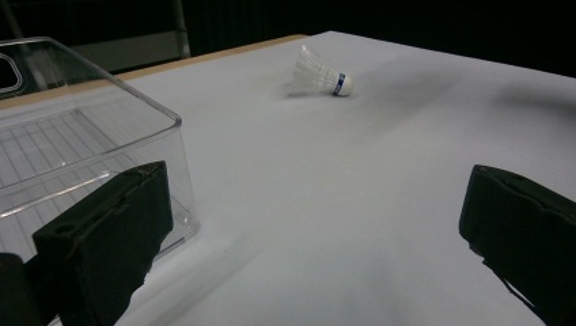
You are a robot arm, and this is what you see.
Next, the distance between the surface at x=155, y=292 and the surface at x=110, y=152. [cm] about 8 cm
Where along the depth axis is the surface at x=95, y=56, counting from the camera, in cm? about 162 cm
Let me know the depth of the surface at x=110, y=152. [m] about 0.13 m
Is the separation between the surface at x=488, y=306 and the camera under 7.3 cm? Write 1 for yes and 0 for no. 0
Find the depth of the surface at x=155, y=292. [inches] about 6 in
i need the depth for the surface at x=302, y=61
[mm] about 350 mm
